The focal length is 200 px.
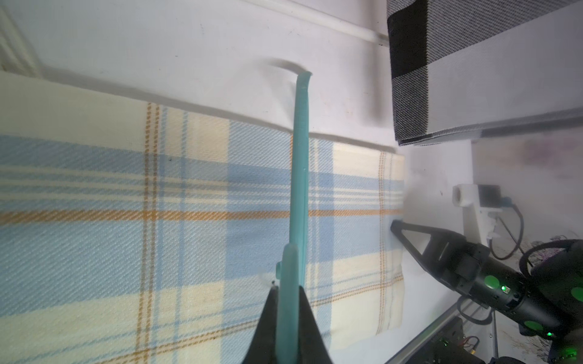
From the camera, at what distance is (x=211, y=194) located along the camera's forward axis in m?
0.184

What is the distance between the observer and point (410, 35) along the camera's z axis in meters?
0.255

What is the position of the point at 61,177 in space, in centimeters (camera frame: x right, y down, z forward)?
(-15.3, -0.1, 13.8)

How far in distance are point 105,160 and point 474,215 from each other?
1.344 ft

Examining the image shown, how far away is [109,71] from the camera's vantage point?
15.7 centimetres

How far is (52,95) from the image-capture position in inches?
5.51

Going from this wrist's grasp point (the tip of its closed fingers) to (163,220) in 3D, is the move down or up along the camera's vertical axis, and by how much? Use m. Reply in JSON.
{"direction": "up", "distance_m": 0.019}

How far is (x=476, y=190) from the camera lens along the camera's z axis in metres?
0.282

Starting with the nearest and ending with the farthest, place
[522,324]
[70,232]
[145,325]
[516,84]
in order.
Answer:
1. [70,232]
2. [145,325]
3. [516,84]
4. [522,324]

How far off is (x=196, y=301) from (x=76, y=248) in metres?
0.093

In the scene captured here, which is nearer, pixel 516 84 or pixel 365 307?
pixel 516 84

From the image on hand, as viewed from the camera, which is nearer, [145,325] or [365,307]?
[145,325]

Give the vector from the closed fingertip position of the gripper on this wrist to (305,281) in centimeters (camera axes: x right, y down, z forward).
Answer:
(2.0, 6.0, 14.0)

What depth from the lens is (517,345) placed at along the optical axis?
54.2 cm

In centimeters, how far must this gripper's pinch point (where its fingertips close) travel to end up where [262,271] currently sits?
12.1

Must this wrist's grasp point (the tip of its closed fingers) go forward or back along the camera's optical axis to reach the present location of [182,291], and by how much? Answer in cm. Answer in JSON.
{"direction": "forward", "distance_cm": 7.7}

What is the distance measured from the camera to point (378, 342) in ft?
1.047

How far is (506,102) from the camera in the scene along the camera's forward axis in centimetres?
22.4

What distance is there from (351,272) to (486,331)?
1.905 feet

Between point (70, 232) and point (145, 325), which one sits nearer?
point (70, 232)

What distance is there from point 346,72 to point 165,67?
224 millimetres

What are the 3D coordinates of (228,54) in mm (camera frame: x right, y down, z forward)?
(-59, -117, 204)

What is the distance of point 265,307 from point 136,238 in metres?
0.133

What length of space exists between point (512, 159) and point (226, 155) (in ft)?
2.369

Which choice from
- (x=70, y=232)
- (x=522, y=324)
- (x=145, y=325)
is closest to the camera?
(x=70, y=232)

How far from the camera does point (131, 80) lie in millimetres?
163

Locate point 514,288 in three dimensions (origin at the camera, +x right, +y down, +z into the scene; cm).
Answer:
(28.0, 12.6, 25.2)
